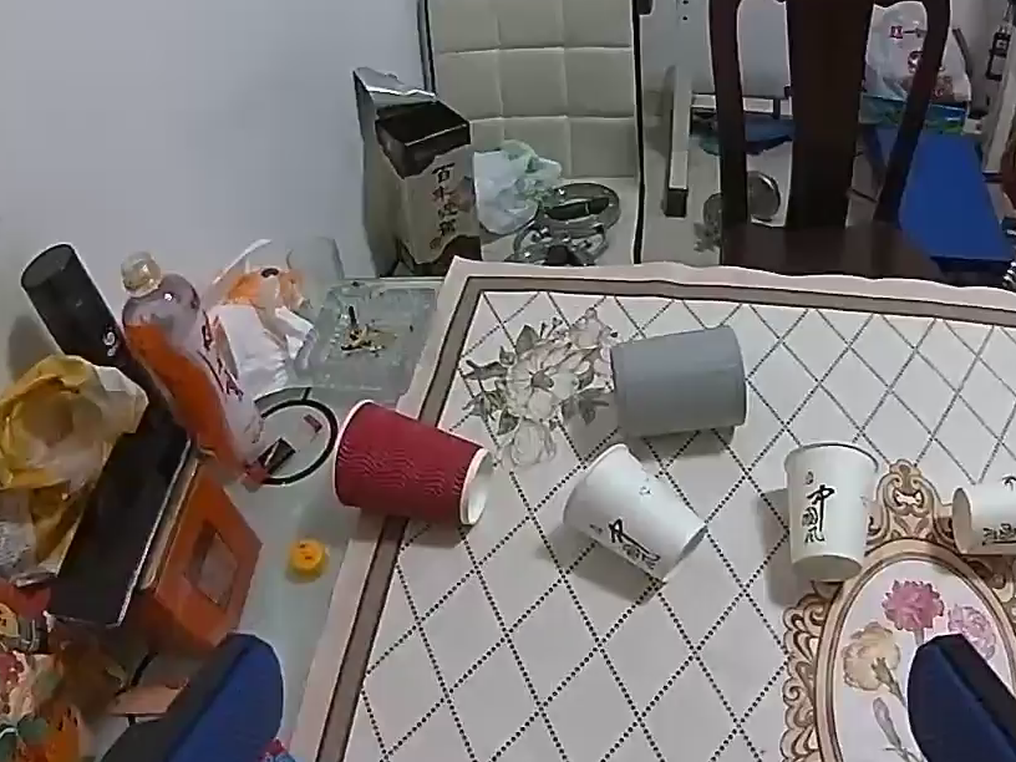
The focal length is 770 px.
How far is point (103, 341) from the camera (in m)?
0.51
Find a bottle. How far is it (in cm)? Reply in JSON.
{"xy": [164, 321], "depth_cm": 52.0}
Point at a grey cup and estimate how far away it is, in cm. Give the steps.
Position in the image: (670, 384)
Opposite edges: (614, 388), (744, 375)
Apparent span = sqrt((744 - 614)**2 + (388 - 375)**2) = 131 px
Actual span ~ 10.3 cm
Distance from the camera = focal length * actual span / apparent span = 770 * 10.3 / 131 = 60.5 cm
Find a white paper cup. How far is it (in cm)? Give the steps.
Position in the image: (621, 507)
Opposite edges: (583, 473), (679, 559)
Apparent span = sqrt((679 - 583)**2 + (559 - 473)**2) = 129 px
Actual span ~ 9.1 cm
Distance from the camera = focal length * actual span / apparent span = 770 * 9.1 / 129 = 54.3 cm
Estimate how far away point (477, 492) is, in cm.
61.0
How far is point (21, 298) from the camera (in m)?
0.49
